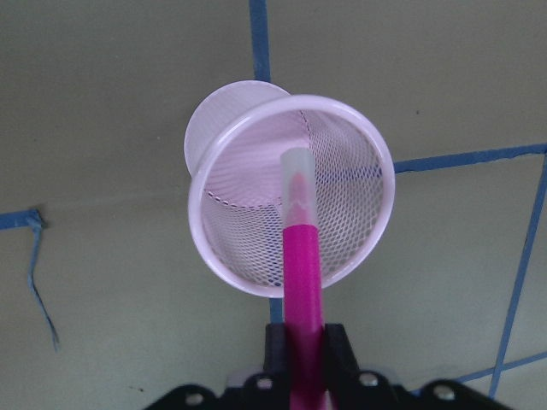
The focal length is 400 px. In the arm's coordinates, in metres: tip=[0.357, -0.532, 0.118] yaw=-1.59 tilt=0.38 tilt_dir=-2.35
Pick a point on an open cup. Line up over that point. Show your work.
Open cup: at (239, 213)
Going straight down, the gripper lands at: (304, 348)
Error right in the picture ~ -0.003 m
Error up in the picture ~ 0.017 m
Picture right, in the arm's axes = (cos(yaw), sin(yaw)) = (cos(-1.59), sin(-1.59)) = (-0.019, -1.000)
Picture up, in the arm's axes = (-sin(yaw), cos(yaw)) = (1.000, -0.019)
Move = error right * picture right + error up * picture up = -0.003 * (-0.019, -1.000) + 0.017 * (1.000, -0.019) = (0.017, 0.003) m
Goal = tip + move = (0.357, -0.532) + (0.017, 0.003) = (0.374, -0.529) m
Length of the move = sqrt(0.017**2 + 0.003**2) = 0.017 m
Lined up to begin with (within 0.02 m)? 0.017 < 0.02, so yes
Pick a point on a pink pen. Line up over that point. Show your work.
Pink pen: at (302, 255)
Going straight down, the gripper lands at: (304, 348)
Error right in the picture ~ 0.003 m
Error up in the picture ~ 0.036 m
Picture right, in the arm's axes = (cos(yaw), sin(yaw)) = (cos(-1.59), sin(-1.59)) = (-0.019, -1.000)
Picture up, in the arm's axes = (-sin(yaw), cos(yaw)) = (1.000, -0.019)
Move = error right * picture right + error up * picture up = 0.003 * (-0.019, -1.000) + 0.036 * (1.000, -0.019) = (0.036, -0.004) m
Goal = tip + move = (0.357, -0.532) + (0.036, -0.004) = (0.393, -0.536) m
Length of the move = sqrt(0.036**2 + (-0.004)**2) = 0.036 m
Lined up to begin with (within 0.02 m)? 0.036 >= 0.02, so no
